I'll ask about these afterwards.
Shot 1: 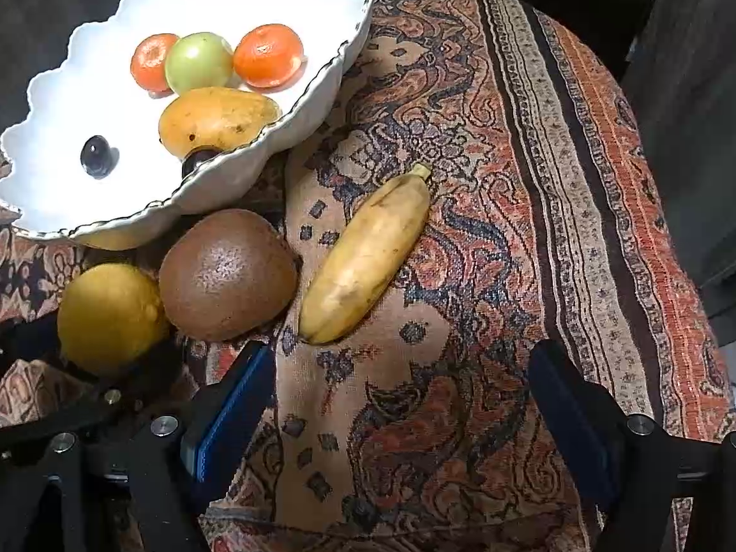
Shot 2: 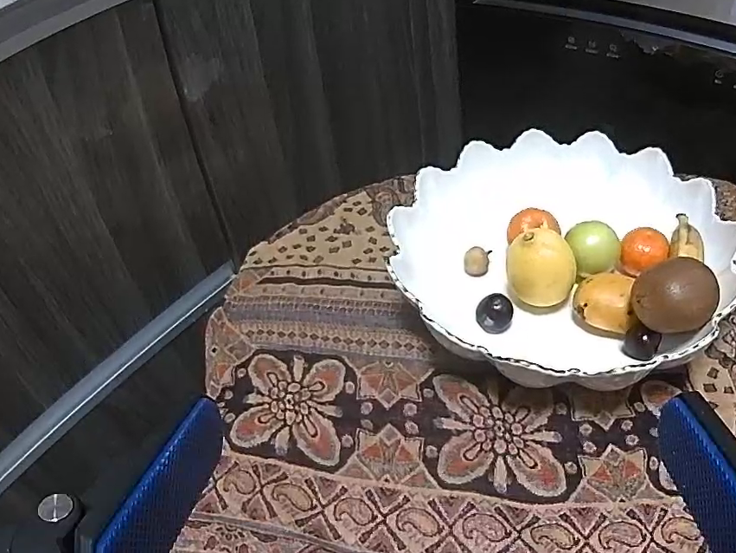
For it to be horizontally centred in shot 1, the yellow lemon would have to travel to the right.
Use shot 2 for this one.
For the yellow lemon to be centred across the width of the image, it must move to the left.
